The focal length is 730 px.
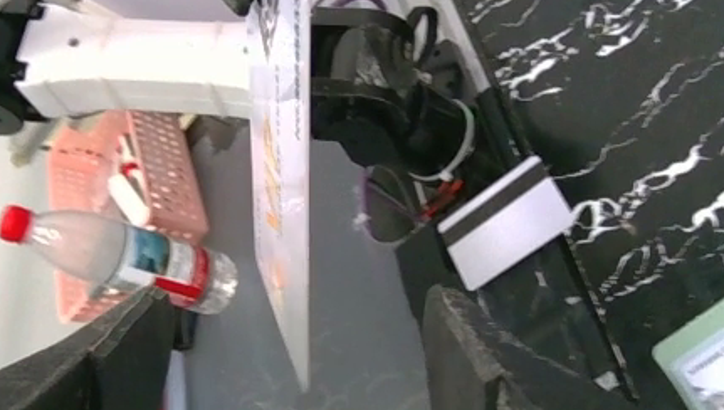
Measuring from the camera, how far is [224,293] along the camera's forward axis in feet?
2.413

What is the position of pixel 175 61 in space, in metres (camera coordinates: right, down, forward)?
(-0.114, -0.087, 0.439)

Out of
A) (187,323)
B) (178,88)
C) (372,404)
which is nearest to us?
(178,88)

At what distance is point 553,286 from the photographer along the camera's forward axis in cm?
45.3

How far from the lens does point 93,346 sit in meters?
0.103

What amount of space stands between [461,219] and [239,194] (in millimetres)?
339

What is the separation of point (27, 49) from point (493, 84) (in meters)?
0.325

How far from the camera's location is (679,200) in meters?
0.408

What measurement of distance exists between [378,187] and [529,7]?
0.183 meters

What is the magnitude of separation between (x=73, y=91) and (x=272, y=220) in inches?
13.73

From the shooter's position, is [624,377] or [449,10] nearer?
[624,377]

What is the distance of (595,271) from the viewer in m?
0.431

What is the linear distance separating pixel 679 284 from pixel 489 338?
0.321 meters

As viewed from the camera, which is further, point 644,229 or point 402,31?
point 402,31

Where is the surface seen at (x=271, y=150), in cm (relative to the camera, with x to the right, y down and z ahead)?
(-2.0, -1.2, 15.6)

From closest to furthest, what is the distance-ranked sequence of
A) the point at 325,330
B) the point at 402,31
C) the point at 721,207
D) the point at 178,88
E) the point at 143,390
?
the point at 143,390 → the point at 721,207 → the point at 178,88 → the point at 402,31 → the point at 325,330

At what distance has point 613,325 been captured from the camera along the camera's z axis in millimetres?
411

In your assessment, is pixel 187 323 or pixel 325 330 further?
pixel 187 323

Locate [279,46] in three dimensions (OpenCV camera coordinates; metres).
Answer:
(-0.016, -0.031, 0.144)

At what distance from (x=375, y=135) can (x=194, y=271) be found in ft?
1.021

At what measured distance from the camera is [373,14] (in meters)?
0.473

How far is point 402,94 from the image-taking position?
46.9cm

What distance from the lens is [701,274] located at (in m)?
0.384
